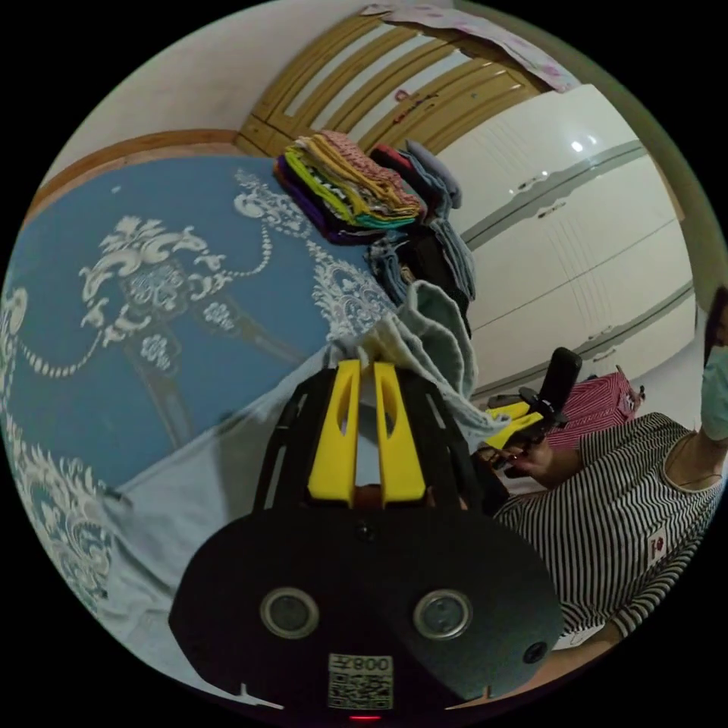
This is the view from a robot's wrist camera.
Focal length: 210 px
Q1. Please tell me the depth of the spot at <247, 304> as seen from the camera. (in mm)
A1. 366 millimeters

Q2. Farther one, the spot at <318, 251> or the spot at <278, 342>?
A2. the spot at <318, 251>

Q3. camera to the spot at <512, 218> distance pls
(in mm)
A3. 1009 millimeters

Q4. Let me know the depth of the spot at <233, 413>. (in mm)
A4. 287 millimeters

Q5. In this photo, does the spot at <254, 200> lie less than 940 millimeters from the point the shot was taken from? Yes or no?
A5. yes

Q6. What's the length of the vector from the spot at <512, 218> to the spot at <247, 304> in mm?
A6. 1634 millimeters

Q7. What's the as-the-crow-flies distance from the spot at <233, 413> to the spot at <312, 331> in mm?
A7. 242 millimeters

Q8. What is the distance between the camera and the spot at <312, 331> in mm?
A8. 453 millimeters

